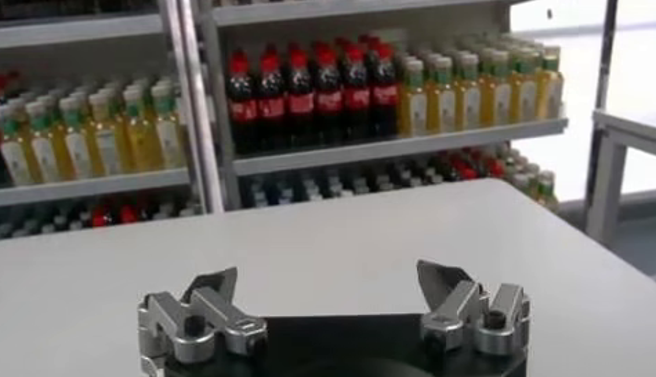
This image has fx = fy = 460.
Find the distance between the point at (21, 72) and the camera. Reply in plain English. Depth: 128.3 centimetres.
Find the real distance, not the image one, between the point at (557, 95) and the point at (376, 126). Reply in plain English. 48.1 centimetres or so.
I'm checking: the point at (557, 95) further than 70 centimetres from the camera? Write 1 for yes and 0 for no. 1
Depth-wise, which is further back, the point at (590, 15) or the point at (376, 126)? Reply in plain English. The point at (590, 15) is further.
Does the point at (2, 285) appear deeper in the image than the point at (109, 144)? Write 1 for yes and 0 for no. 0
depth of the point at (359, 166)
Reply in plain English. Roughly 139.1 centimetres from the viewpoint.
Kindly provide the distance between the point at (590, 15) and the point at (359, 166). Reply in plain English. That's roughly 104.9 centimetres.
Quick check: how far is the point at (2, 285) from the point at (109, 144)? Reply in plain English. Straight line: 61.9 centimetres.
